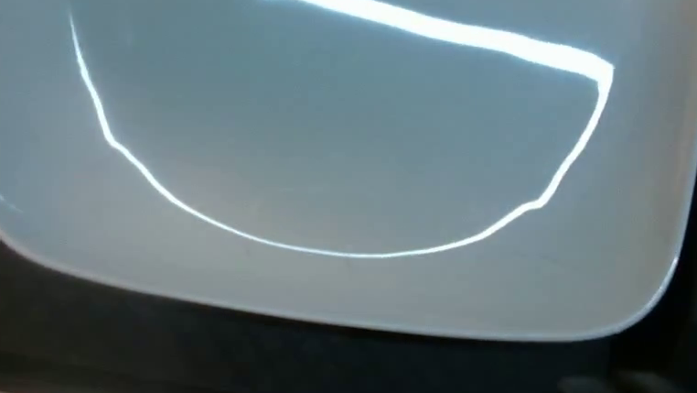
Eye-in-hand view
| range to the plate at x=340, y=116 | 29.4 centimetres |
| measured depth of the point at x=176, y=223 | 29.1 centimetres |
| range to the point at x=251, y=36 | 29.3 centimetres |
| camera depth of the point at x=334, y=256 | 29.4 centimetres |
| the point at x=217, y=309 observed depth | 29.2 centimetres |
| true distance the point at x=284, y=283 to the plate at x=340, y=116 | 6.2 centimetres |
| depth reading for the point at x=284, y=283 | 29.3 centimetres |
